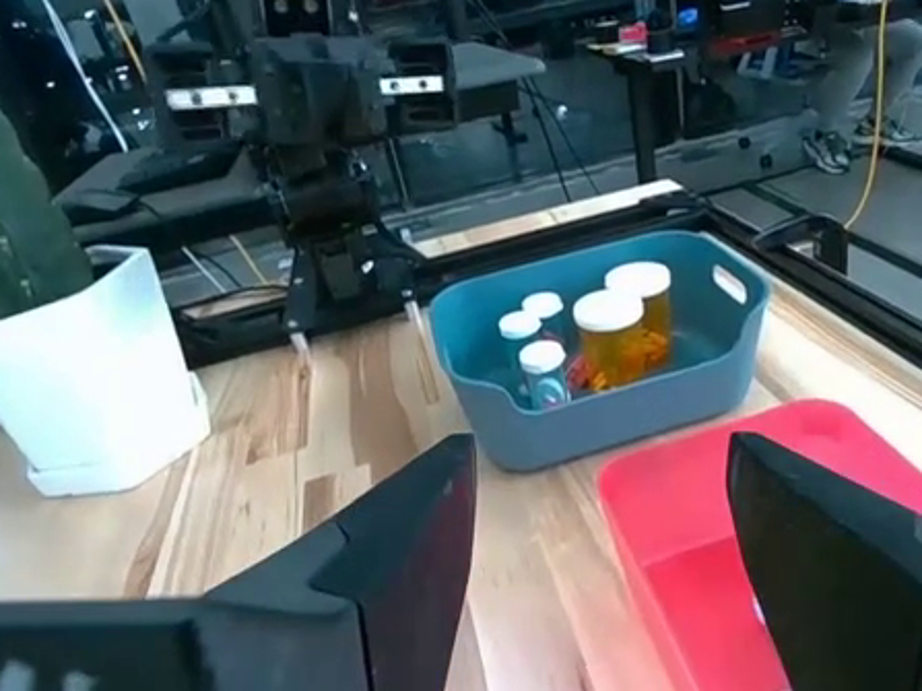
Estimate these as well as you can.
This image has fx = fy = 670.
**If the camera were level and pointing due south, would the teal bin at pixel column 692, row 392 be toward the west or east?**
west

**Drag the round white cap at pixel column 609, row 310 horizontally toward the nearest side edge of the frame. Which of its sides is at the back, right or left?**
left

